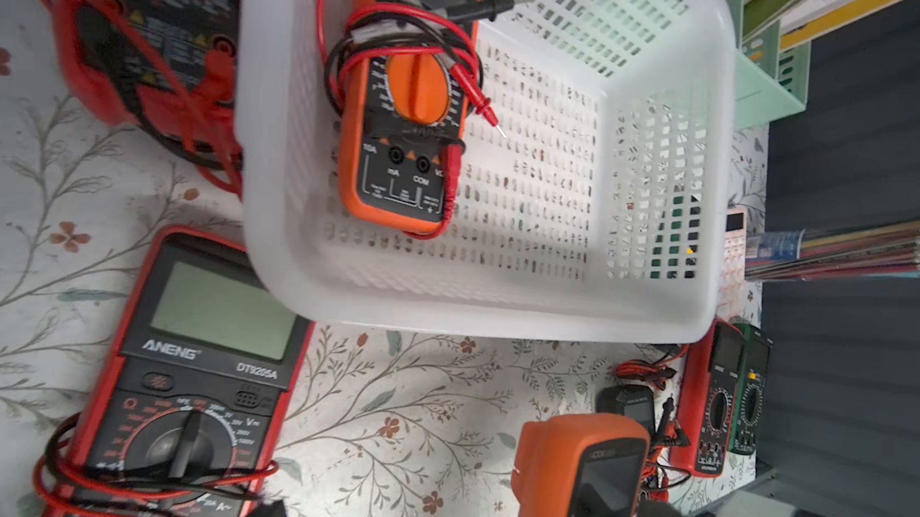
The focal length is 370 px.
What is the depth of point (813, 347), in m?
0.59
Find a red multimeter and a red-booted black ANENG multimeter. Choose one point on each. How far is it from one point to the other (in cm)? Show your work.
Red multimeter: pixel (712, 363), depth ≈ 45.4 cm
Red-booted black ANENG multimeter: pixel (209, 345), depth ≈ 19.4 cm
Gap across the image ≈ 44.5 cm
Depth gap = 45.4 - 19.4 = 26.0 cm
Total distance = √(gap across the image² + depth gap²) = √(44.5² + 26.0²) = 51.5 cm
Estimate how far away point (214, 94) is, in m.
0.16
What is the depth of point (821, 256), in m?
0.46
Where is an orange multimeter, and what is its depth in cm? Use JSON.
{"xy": [580, 455], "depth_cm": 19.2}
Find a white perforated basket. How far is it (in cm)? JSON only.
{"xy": [580, 246], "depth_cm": 36.8}
